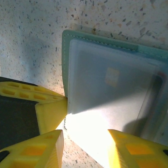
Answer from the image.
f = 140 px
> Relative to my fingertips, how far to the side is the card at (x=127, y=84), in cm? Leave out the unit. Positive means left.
-2.4
